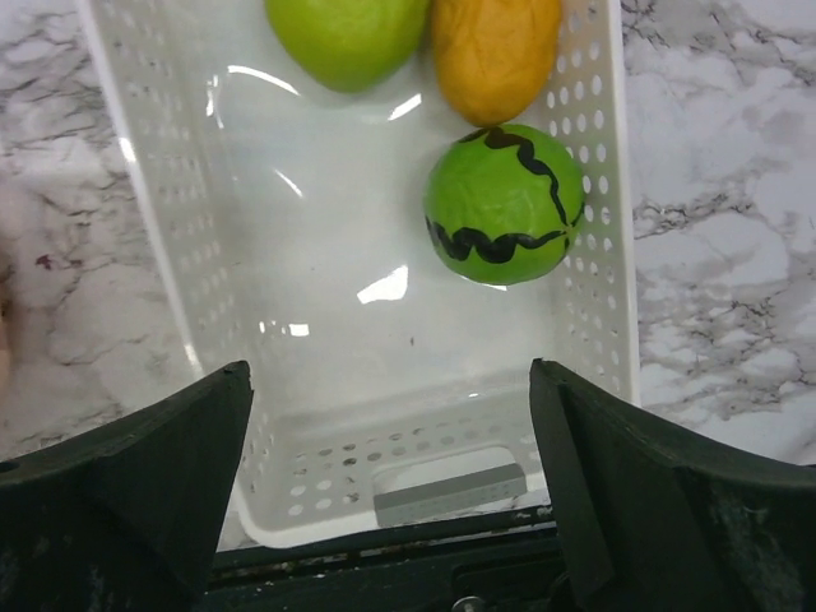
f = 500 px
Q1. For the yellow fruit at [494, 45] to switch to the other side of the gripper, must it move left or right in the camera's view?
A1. Left.

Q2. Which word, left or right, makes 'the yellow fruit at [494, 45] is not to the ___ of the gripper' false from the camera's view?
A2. Right.

